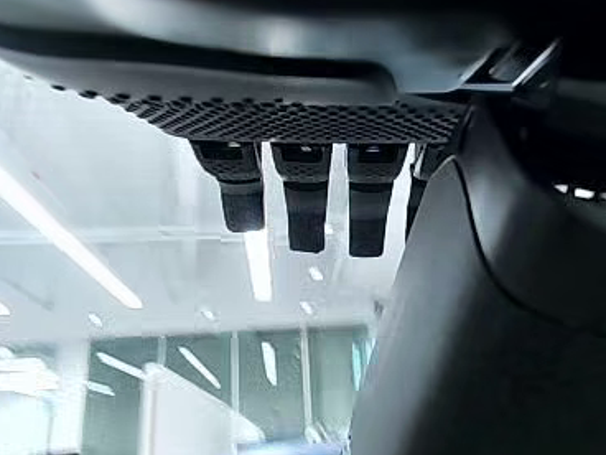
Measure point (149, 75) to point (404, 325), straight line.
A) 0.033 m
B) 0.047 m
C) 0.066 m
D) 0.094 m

B

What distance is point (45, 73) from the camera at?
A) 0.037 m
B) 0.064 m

B

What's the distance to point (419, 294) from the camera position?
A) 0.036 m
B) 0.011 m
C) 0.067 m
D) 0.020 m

C

